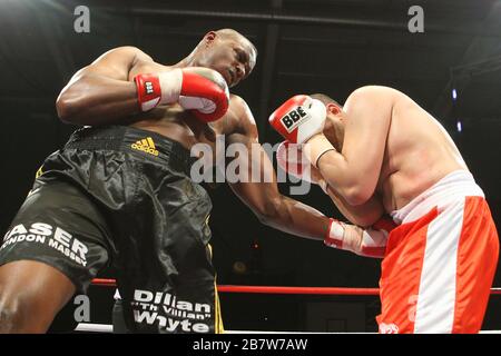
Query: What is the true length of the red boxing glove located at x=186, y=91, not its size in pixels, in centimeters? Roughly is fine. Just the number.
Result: 33
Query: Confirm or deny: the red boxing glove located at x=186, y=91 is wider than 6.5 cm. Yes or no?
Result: yes
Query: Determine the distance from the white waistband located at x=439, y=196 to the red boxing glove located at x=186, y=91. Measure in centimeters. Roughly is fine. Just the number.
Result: 94
